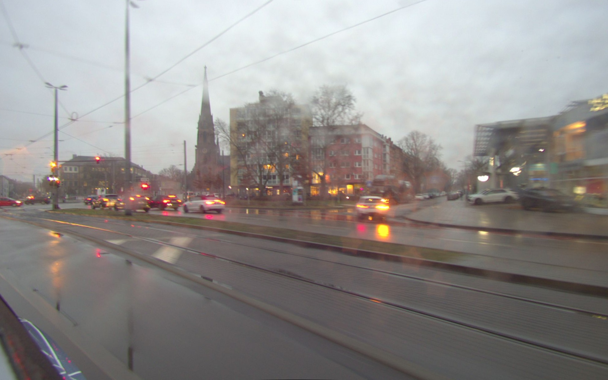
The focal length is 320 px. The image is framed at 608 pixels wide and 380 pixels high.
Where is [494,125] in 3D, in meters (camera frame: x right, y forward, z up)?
(17.22, 27.86, 5.40)

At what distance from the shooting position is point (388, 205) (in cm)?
1895

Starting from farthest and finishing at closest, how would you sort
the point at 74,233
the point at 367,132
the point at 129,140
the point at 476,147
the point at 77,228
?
the point at 367,132 > the point at 476,147 > the point at 129,140 > the point at 77,228 > the point at 74,233

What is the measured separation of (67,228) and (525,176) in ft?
139

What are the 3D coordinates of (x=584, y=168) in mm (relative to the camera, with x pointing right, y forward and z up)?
(19206, 21297, 1303)

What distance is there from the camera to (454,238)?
11.1m

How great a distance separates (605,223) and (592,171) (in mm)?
10828

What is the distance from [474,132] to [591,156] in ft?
34.1

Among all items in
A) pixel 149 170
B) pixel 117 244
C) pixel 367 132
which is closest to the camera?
pixel 117 244

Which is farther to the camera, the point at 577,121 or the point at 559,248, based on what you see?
the point at 577,121

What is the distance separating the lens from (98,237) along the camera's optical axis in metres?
11.2

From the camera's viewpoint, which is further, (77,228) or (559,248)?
(77,228)

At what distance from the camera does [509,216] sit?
20039mm

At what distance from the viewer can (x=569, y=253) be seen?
24.9 feet

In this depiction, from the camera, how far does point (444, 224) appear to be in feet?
52.6

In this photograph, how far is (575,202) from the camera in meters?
20.9

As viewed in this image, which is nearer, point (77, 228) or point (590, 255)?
point (590, 255)

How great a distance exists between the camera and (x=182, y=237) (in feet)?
35.5

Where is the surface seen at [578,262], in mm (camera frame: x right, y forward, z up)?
(5914, 6687, -1505)

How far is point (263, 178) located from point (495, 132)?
44.0 m

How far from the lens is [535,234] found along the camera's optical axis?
12.5m

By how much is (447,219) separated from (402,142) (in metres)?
64.2

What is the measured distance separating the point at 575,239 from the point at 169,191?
69.5m
